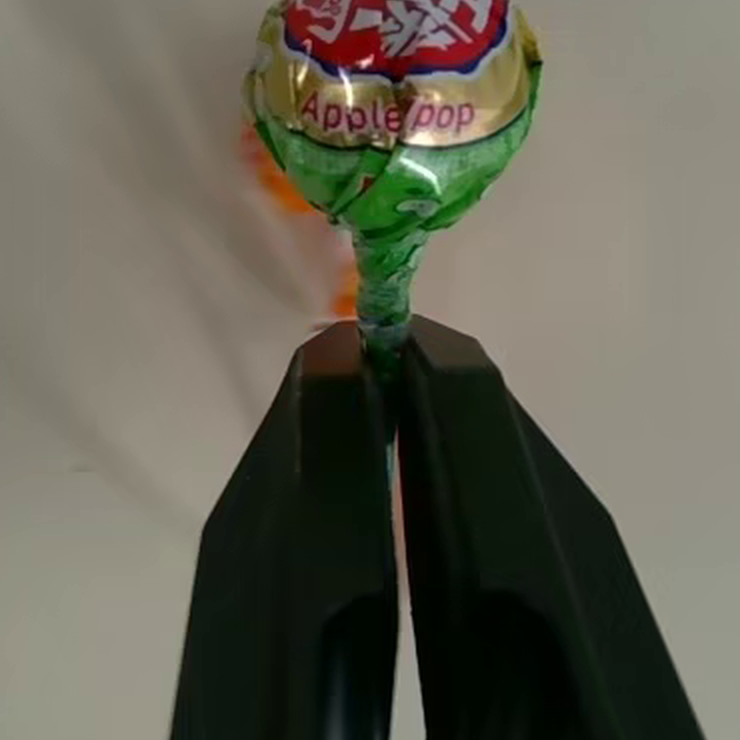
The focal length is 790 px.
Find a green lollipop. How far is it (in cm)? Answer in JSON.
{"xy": [393, 99], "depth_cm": 7.3}
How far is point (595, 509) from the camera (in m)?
0.068
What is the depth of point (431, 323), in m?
0.092
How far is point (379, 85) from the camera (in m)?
0.073
